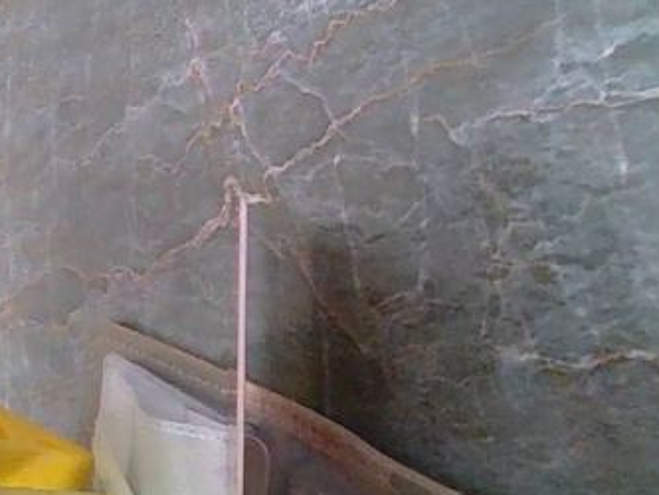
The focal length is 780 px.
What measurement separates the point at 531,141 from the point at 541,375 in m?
0.029

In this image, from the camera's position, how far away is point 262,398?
13.9 centimetres

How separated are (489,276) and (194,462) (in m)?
0.075

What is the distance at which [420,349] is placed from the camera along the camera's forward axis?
0.369 feet

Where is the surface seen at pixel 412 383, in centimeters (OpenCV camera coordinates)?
(1.2, 2.0, 11.3)

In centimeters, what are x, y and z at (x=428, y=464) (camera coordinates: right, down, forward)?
(1.4, 3.1, 11.1)

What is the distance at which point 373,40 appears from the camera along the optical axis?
0.395 feet

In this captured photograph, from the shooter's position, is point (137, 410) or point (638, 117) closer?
point (638, 117)

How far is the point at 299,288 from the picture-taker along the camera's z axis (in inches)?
5.19

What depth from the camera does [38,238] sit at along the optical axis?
0.216m

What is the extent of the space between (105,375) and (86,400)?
0.069ft

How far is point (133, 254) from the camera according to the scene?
0.175 metres

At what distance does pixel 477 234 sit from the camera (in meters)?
0.106

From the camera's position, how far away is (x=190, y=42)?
0.158 meters

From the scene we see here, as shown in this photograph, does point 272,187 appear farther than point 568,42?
Yes

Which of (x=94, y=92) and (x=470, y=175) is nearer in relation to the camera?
(x=470, y=175)

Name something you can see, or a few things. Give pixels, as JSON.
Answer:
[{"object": "red credit card", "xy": [242, 365]}]

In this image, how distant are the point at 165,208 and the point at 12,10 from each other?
0.114 m
